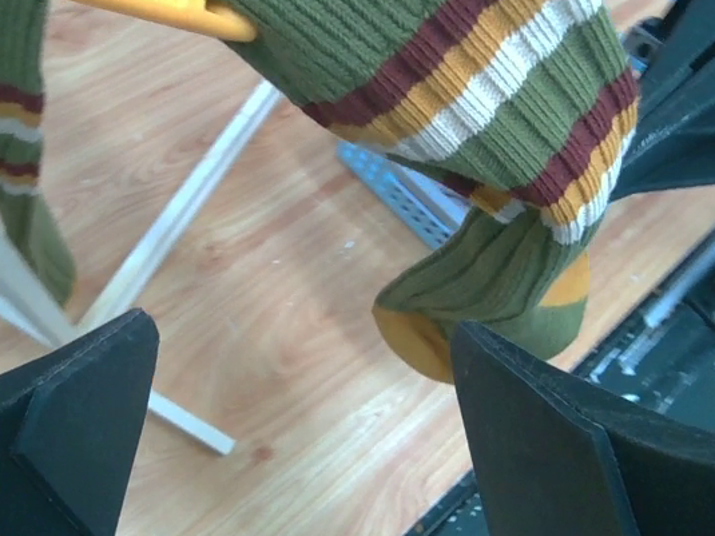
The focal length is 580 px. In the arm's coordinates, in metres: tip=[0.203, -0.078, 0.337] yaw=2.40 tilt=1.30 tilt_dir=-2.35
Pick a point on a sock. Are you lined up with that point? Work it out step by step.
Sock: at (437, 46)
Spot straight below the gripper: (239, 449)
Offset right in the picture ≈ 0.019 m
Offset up in the picture ≈ 0.040 m
Picture right, in the arm's axes = (cos(yaw), sin(yaw)) = (cos(2.40), sin(2.40)) = (-0.737, 0.675)
Picture up, in the arm's axes = (-sin(yaw), cos(yaw)) = (-0.675, -0.737)
Move = offset right * picture right + offset up * picture up = 0.019 * (-0.737, 0.675) + 0.040 * (-0.675, -0.737) = (-0.041, -0.017) m
New position = tip + move = (0.203, -0.078) + (-0.041, -0.017) = (0.162, -0.095) m
Distance to move = sqrt((-0.041)^2 + (-0.017)^2) = 0.044 m
Lined up (within 0.02 m)? 0.044 >= 0.02, so no
